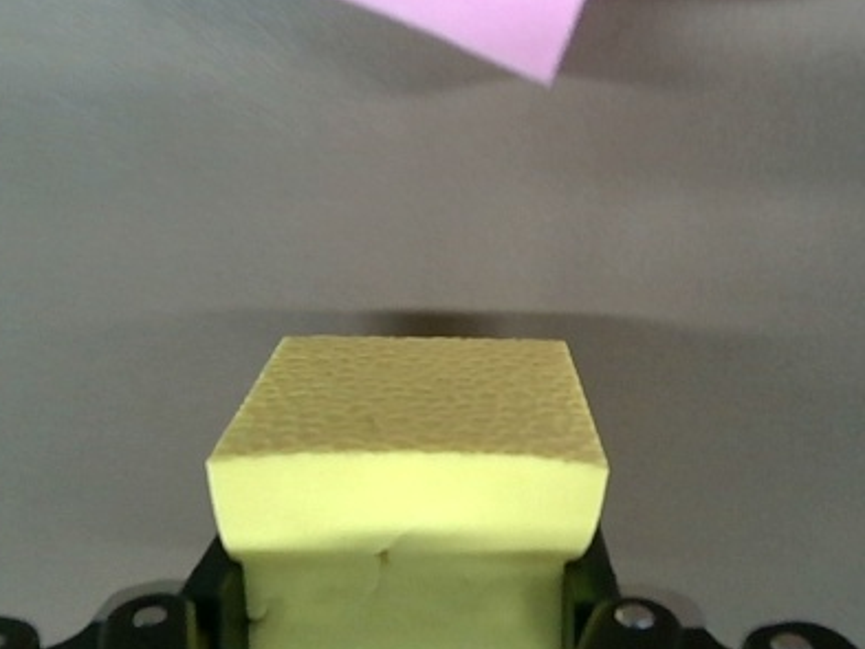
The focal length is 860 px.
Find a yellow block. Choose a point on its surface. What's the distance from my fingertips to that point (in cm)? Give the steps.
Where the fingertips would meet: at (413, 571), depth ≈ 16.4 cm
Yellow block: at (408, 487), depth ≈ 12.8 cm
Forward = object depth - fingertip depth = 12.8 - 16.4 = -3.6 cm
Right of the fingertips ≈ 0.2 cm
Down from the fingertips ≈ -2.6 cm
Total distance = sqrt(forward^2 + right^2 + down^2) = sqrt((-3.6)^2 + 0.2^2 + (-2.6)^2) = 4.4 cm
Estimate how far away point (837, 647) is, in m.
0.108
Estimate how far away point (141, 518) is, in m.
0.240
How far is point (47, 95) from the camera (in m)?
0.212
